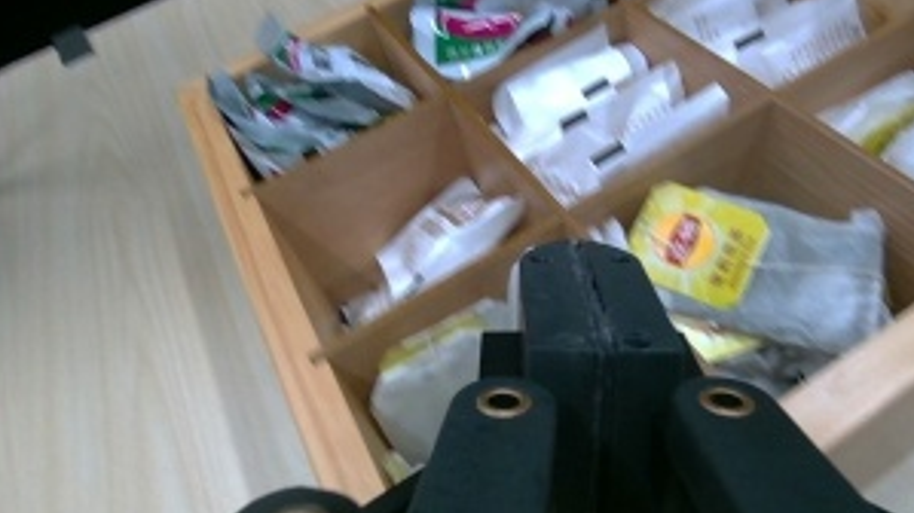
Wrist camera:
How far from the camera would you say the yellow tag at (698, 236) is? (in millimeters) Estimated at 173 mm.
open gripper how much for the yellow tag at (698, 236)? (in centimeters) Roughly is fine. 3 cm, roughly.
